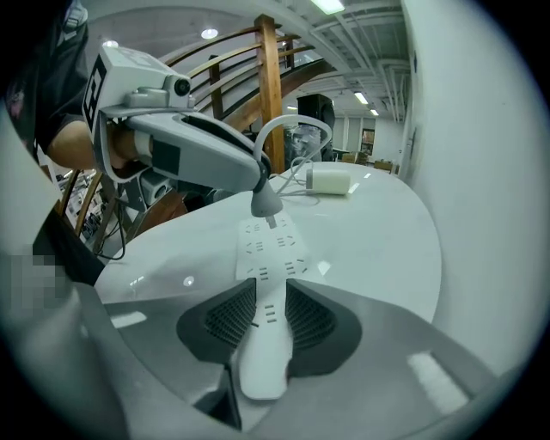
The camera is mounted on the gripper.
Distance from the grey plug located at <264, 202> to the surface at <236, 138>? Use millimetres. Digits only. 61
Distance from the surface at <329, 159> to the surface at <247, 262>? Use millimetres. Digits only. 2854
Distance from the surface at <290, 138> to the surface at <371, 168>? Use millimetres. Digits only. 1135
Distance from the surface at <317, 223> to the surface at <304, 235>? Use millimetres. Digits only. 45
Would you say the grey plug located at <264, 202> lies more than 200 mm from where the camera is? No.
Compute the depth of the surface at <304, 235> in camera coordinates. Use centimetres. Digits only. 22.1
